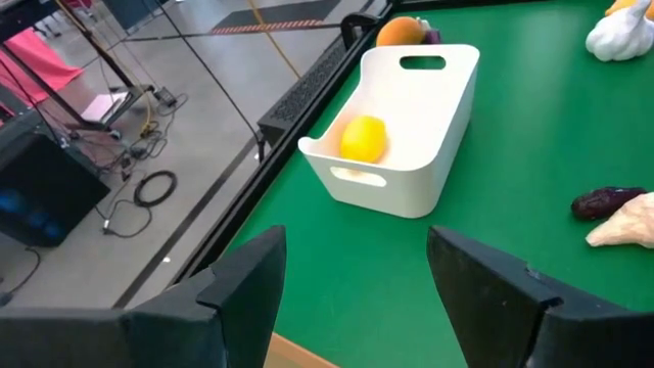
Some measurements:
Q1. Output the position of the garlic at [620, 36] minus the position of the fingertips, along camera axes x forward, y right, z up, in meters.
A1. (0.258, 0.316, 0.188)

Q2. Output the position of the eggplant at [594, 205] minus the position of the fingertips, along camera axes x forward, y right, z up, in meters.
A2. (0.161, 0.209, 0.003)

